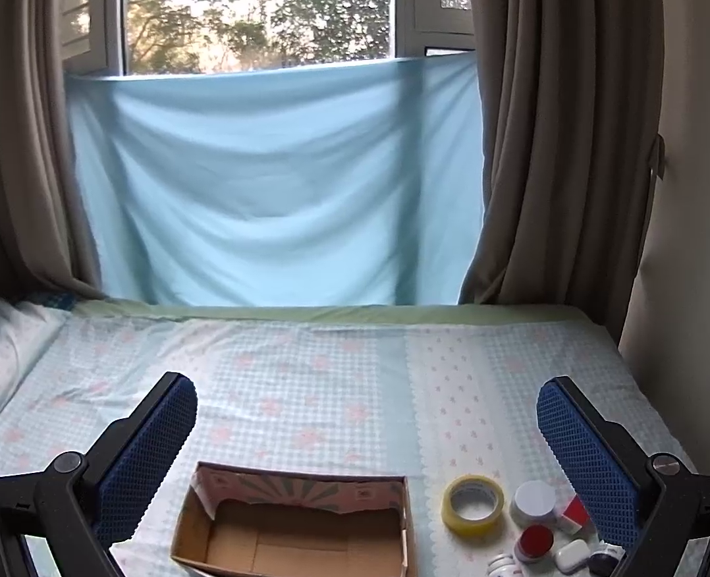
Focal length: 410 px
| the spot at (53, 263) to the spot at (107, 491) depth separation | 36.0 inches |
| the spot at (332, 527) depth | 21.2 inches |
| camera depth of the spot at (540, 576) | 16.9 inches |
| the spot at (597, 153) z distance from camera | 32.3 inches |
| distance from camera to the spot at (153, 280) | 49.3 inches |
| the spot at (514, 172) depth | 33.4 inches |
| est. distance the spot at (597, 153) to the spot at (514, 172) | 9.3 inches |
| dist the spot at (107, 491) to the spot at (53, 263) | 49.8 inches |
